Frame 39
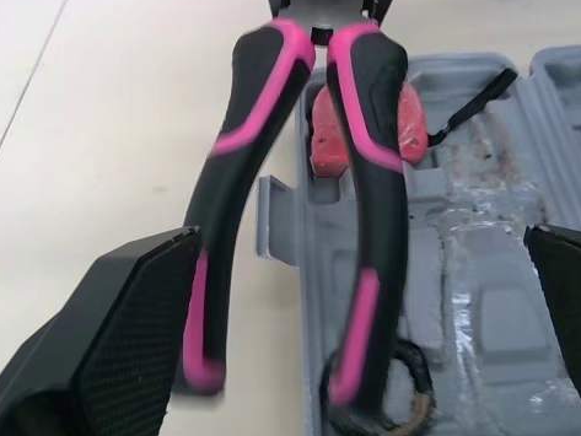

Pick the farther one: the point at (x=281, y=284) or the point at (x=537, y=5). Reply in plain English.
I think the point at (x=537, y=5).

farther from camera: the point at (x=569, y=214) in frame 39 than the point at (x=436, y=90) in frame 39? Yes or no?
no

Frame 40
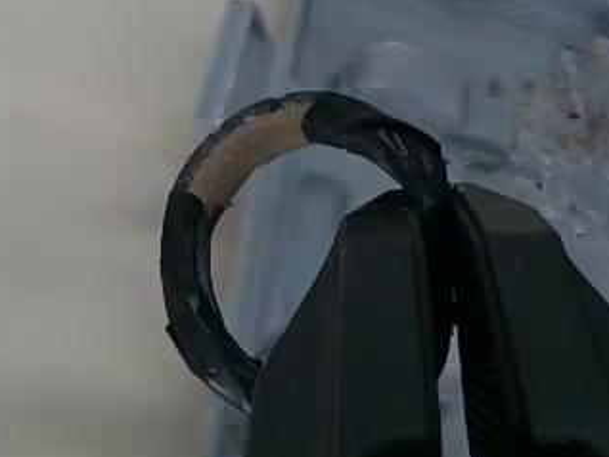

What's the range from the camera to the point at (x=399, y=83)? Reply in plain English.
21.1 cm.

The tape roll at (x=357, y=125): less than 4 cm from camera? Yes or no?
no

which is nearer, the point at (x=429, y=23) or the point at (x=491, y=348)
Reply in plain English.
The point at (x=491, y=348), by the look of it.

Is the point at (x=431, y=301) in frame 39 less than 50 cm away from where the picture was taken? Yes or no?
yes

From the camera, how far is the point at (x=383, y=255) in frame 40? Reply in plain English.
It's about 7.7 cm away.

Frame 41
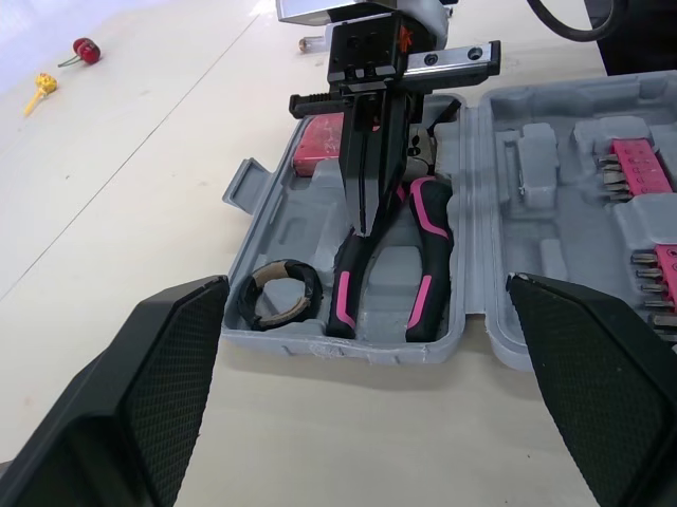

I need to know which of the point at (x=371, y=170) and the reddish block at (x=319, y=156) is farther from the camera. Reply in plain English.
It would be the reddish block at (x=319, y=156).

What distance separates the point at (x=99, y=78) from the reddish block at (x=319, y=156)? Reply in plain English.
Roughly 47.9 cm in a straight line.

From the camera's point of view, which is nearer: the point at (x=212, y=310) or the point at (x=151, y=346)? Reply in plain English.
It looks like the point at (x=151, y=346) is nearer.

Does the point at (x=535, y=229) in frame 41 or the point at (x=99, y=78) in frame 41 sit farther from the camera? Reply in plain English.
The point at (x=99, y=78) in frame 41 is further.

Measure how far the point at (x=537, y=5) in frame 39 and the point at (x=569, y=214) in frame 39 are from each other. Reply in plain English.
Approximately 17.1 cm.

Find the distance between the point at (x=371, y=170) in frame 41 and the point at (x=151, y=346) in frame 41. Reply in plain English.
The distance is about 15.9 cm.

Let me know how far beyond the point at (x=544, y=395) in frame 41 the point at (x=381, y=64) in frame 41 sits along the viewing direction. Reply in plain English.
Something like 10.2 cm.

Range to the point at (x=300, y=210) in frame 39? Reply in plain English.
Around 22.7 cm.

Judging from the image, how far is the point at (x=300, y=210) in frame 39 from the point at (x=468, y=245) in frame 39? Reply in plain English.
About 7.9 cm.

